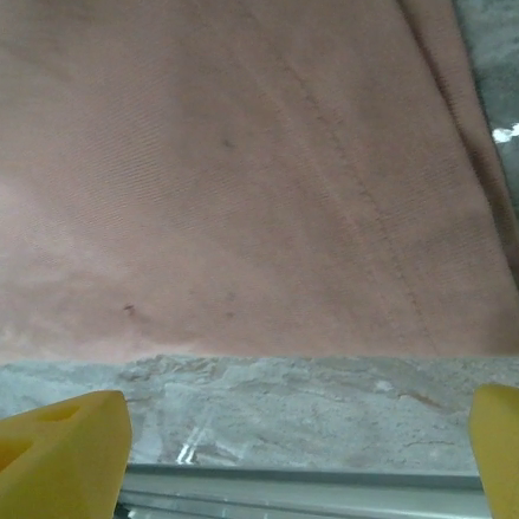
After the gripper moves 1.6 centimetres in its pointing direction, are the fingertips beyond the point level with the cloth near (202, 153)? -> Nope.
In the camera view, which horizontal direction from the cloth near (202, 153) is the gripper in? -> Right.
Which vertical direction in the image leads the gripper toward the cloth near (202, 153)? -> Up.
